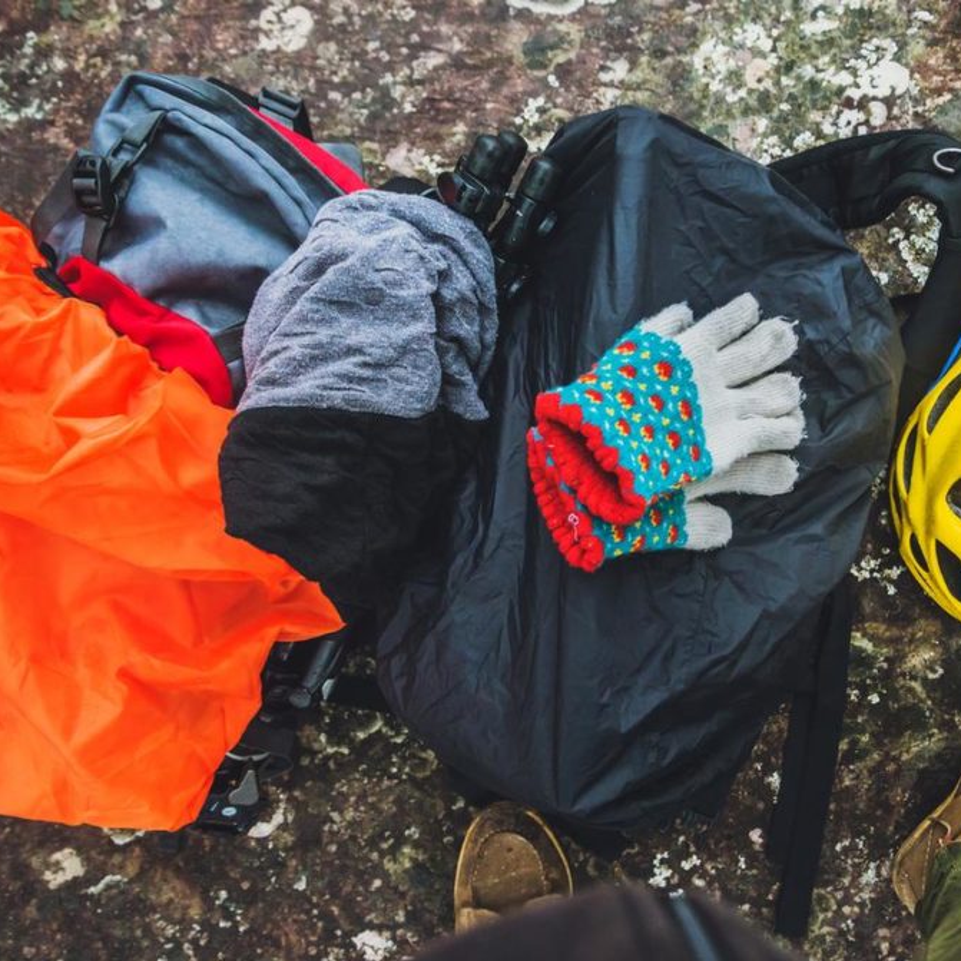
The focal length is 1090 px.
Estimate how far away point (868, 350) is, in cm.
78.3
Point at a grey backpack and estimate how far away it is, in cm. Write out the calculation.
Position in the image: (195, 195)
Edges: (30, 228), (360, 166)
Apparent span = √((360 − 30)² + (228 − 166)²) = 336 px
Physical span ≈ 24.3 cm
Depth = focal length × physical span / apparent span = 1090 × 24.3 / 336 = 78.8 cm
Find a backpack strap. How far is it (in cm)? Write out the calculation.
Position in the image: (811, 766)
Edges: (785, 935), (847, 575)
Apparent span = √((847 − 785)² + (935 − 575)²) = 365 px
Physical span ≈ 32.4 cm
Depth = focal length × physical span / apparent span = 1090 × 32.4 / 365 = 96.8 cm
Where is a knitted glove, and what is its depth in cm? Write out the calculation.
Position in the image: (656, 520)
Edges: (546, 520), (792, 487)
Apparent span = √((792 − 546)² + (520 − 487)²) = 248 px
Physical span ≈ 16.9 cm
Depth = focal length × physical span / apparent span = 1090 × 16.9 / 248 = 74.3 cm
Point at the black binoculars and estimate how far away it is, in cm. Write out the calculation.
Position in the image: (501, 204)
Edges: (487, 133), (520, 290)
Apparent span = √((520 − 487)² + (290 − 133)²) = 160 px
Physical span ≈ 11.9 cm
Depth = focal length × physical span / apparent span = 1090 × 11.9 / 160 = 81.1 cm
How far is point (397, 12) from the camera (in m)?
1.028
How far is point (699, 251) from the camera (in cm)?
79.2
